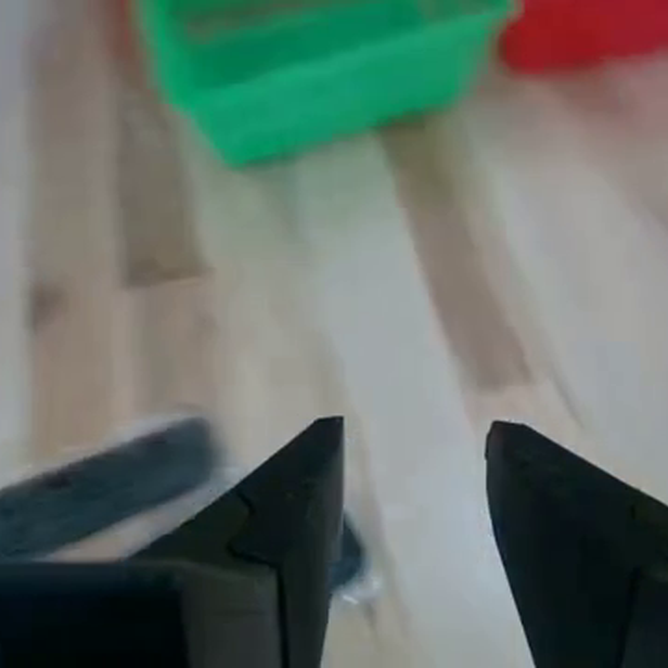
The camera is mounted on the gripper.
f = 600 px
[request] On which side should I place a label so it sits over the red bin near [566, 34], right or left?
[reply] Right
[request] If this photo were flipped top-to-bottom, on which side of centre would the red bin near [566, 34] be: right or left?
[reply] Right
